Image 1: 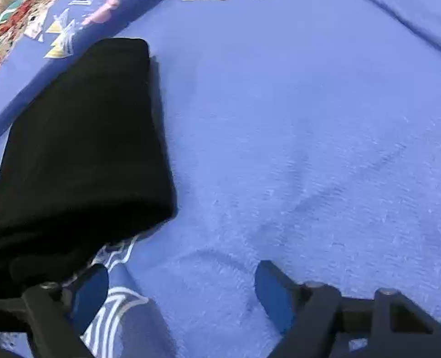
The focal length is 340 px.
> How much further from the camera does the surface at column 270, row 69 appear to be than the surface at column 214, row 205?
0.042 m
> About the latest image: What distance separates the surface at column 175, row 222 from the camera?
0.202 m
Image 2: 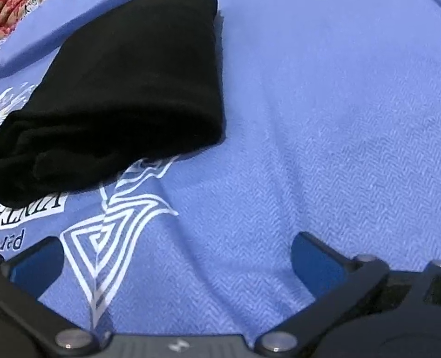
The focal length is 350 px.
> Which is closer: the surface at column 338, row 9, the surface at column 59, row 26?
the surface at column 338, row 9
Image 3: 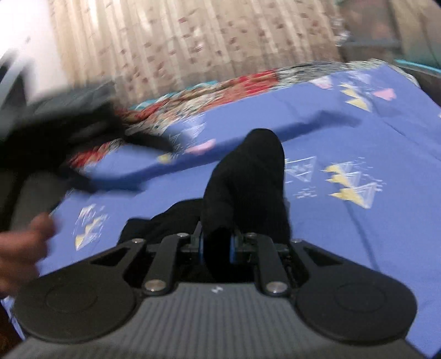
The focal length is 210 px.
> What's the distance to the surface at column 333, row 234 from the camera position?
0.229 m
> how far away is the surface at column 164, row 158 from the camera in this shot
0.532 m
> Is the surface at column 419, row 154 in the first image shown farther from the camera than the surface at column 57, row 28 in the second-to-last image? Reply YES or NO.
NO
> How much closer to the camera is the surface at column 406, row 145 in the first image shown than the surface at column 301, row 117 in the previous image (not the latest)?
0.050 m
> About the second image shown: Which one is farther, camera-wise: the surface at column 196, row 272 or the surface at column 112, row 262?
the surface at column 112, row 262
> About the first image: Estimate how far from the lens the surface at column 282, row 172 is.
0.182 m
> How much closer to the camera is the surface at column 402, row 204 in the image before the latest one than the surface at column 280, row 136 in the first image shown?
0.058 m
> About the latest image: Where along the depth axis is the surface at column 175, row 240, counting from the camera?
0.088 m
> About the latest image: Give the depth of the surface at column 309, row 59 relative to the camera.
0.951 m
